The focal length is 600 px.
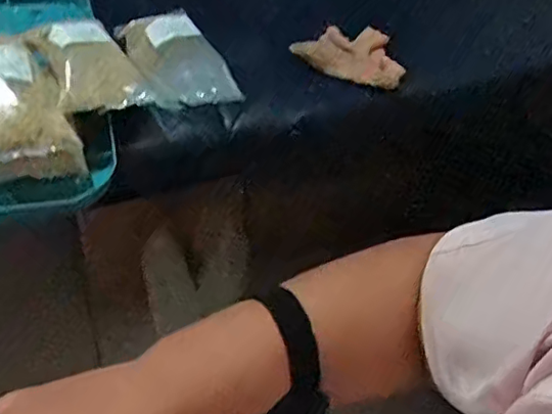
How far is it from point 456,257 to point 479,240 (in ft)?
0.053

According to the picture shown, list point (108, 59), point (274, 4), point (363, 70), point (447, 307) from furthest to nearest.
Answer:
point (274, 4) > point (363, 70) > point (108, 59) > point (447, 307)

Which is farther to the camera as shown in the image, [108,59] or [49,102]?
[108,59]

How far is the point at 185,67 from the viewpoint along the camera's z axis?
2.145ft

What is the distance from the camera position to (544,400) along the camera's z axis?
247 mm

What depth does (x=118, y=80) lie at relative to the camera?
60.7 centimetres

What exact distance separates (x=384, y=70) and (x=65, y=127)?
36.9 cm

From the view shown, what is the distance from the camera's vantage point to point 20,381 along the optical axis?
3.655 feet

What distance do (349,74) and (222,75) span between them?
0.495ft

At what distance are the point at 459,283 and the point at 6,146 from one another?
37.8cm

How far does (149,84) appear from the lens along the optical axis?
0.634 m

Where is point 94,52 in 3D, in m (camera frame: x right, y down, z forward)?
(-0.177, -0.151, 0.593)

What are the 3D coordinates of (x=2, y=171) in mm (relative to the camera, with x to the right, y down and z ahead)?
(-233, -30, 517)

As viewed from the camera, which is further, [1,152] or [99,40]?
[99,40]

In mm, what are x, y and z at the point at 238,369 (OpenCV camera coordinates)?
(-23, 100, 371)

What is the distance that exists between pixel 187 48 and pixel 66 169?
216mm

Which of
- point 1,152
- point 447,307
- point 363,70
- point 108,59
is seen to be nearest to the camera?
point 447,307

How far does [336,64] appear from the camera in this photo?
0.707m

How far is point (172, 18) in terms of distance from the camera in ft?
2.271

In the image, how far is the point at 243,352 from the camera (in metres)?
0.371

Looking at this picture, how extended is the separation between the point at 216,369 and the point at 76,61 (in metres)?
0.342

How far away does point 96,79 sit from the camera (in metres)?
0.580

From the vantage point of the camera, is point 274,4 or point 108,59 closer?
point 108,59
